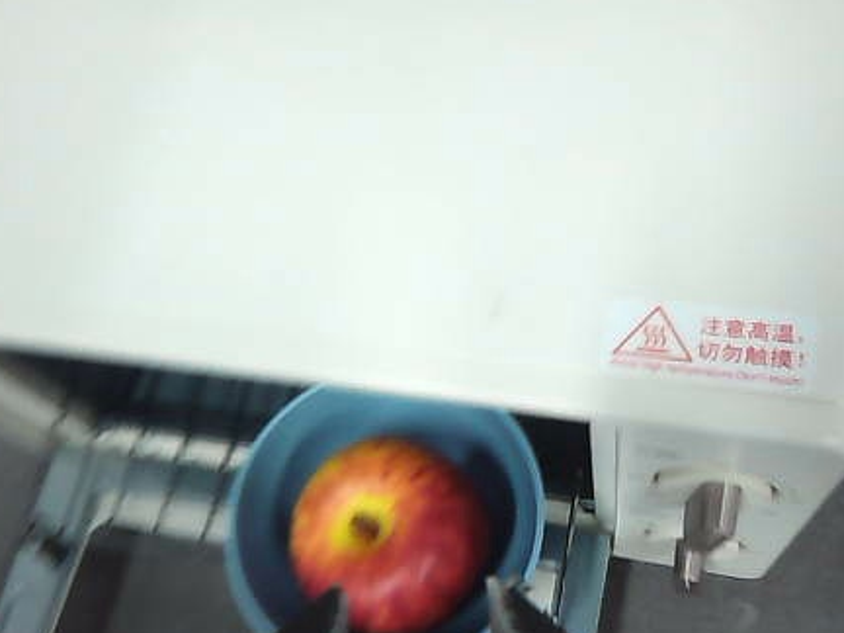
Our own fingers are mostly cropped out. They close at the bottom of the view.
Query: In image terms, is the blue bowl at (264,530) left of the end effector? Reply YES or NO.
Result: YES
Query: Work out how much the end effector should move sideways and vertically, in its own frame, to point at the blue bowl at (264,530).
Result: left: 61 mm, then down: 83 mm
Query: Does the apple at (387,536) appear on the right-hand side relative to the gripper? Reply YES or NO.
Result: NO
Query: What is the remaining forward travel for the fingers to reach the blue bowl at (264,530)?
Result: around 187 mm
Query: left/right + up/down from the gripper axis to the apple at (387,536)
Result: left: 13 mm, then down: 69 mm
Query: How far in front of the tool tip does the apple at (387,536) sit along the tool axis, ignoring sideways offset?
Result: around 157 mm
